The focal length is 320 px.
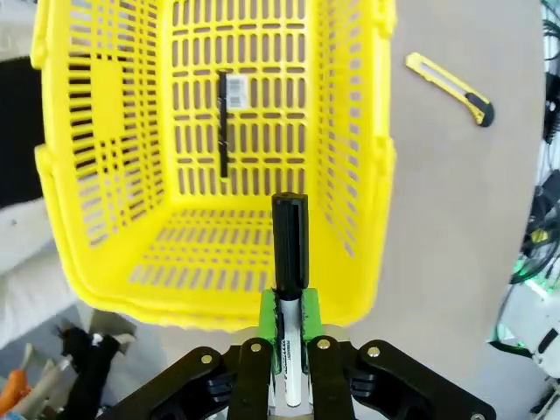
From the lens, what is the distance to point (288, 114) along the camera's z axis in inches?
14.23

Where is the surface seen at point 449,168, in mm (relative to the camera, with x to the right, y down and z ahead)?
(227, -59, 375)

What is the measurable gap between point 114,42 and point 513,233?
585 mm

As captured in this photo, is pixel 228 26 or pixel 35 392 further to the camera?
pixel 35 392

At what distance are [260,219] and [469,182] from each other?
0.946 feet

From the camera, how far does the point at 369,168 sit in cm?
19.6

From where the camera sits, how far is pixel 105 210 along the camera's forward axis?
0.891ft

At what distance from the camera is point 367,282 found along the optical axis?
219 millimetres

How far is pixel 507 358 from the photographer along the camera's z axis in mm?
1623

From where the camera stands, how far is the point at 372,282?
0.219 m

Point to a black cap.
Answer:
(289, 254)

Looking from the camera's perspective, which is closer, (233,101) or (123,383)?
(233,101)

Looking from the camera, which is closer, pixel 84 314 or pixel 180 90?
pixel 180 90

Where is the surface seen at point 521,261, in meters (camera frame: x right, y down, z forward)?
(0.542, 0.109, 0.554)

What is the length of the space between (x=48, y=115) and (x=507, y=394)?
3020 mm

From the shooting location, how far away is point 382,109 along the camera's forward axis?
0.604 feet

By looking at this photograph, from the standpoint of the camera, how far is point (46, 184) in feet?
0.661

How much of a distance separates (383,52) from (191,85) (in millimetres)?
251
